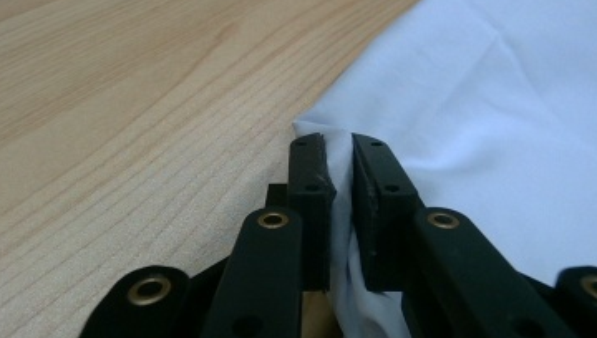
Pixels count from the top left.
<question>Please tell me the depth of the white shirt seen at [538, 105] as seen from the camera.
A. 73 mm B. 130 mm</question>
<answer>B</answer>
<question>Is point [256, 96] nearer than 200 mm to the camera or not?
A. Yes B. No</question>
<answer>A</answer>
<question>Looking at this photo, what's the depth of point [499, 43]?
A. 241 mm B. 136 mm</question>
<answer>B</answer>
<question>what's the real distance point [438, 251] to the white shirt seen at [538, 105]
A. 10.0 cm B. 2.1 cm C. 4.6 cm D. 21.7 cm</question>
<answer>A</answer>
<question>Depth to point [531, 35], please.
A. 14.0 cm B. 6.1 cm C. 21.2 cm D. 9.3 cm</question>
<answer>A</answer>
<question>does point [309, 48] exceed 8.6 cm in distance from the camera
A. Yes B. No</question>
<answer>A</answer>
